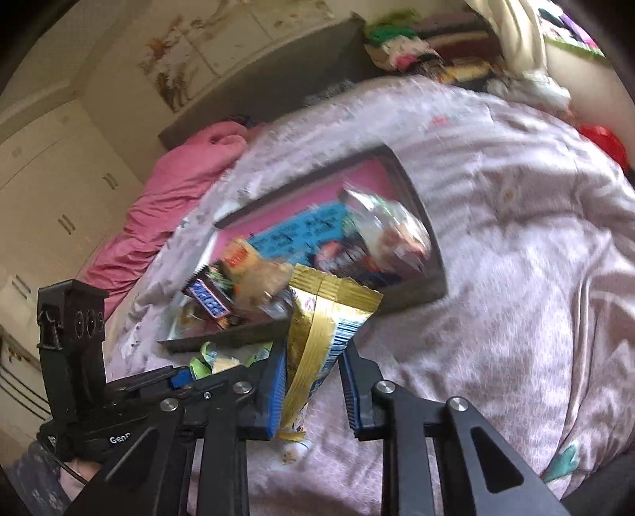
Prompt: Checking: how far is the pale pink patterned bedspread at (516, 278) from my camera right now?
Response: It's about 11.9 cm away.

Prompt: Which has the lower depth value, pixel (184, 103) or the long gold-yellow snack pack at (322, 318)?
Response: Going with the long gold-yellow snack pack at (322, 318).

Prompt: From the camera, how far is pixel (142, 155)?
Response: That's 200.3 cm.

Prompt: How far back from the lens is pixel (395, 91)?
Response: Estimated at 64.1 cm.

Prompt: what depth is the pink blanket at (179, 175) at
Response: Somewhere near 69.9 cm.

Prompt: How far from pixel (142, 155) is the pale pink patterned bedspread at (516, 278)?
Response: It's about 315.3 cm.

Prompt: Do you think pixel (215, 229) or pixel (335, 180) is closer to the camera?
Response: Pixel (335, 180) is closer to the camera.

